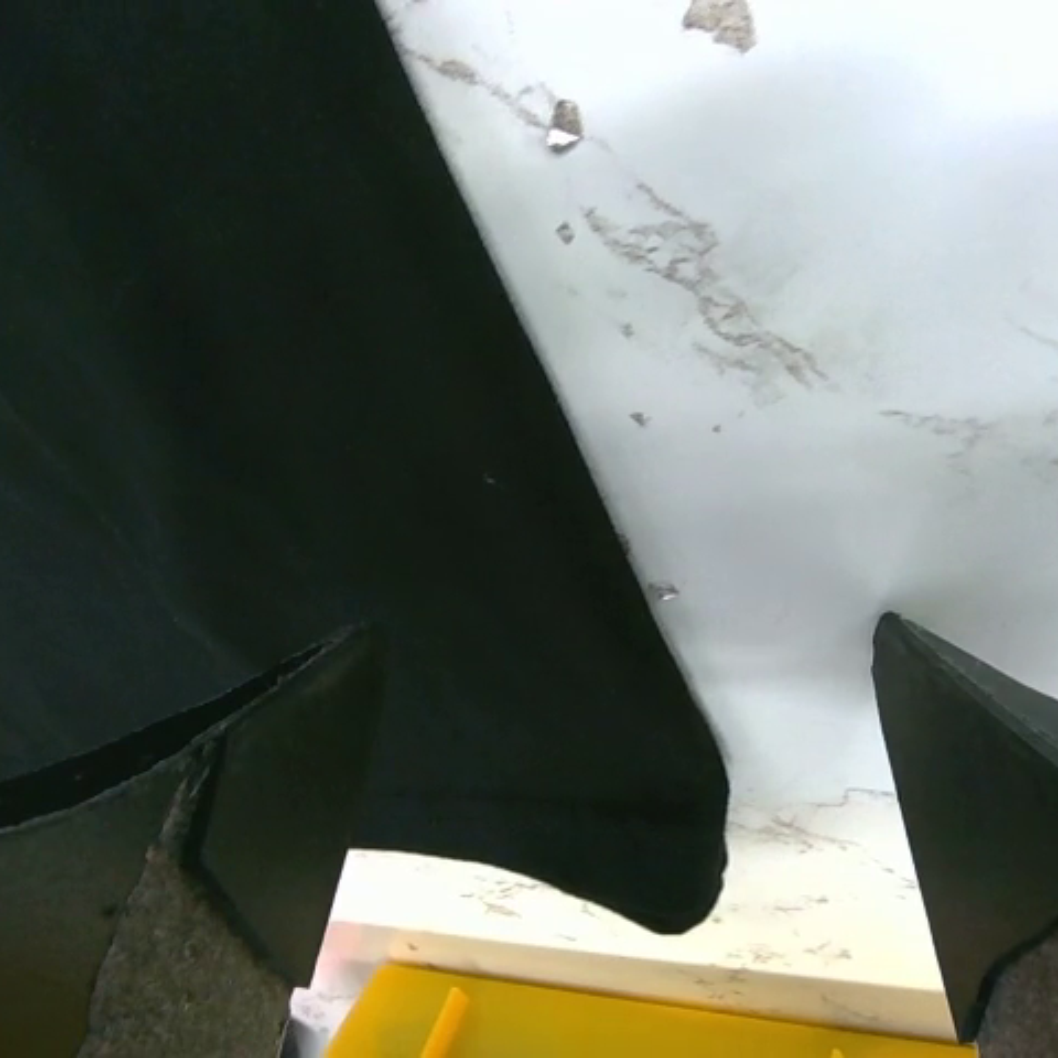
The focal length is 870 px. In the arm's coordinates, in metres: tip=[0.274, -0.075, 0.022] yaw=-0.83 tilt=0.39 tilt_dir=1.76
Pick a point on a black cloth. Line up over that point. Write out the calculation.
Black cloth: pixel (243, 417)
Going straight down, the gripper lands at: (648, 597)
Error right in the picture ~ -0.079 m
Error up in the picture ~ 0.023 m
Picture right, in the arm's axes = (cos(yaw), sin(yaw)) = (cos(-0.83), sin(-0.83)) = (0.675, -0.738)
Picture up, in the arm's axes = (-sin(yaw), cos(yaw)) = (0.738, 0.675)
Move = error right * picture right + error up * picture up = -0.079 * (0.675, -0.738) + 0.023 * (0.738, 0.675) = (-0.036, 0.074) m
Target = tip + move = (0.274, -0.075) + (-0.036, 0.074) = (0.238, -0.001) m
Length of the move = sqrt((-0.036)**2 + 0.074**2) = 0.082 m
Already lined up (within 0.02 m)? 0.082 >= 0.02, so no
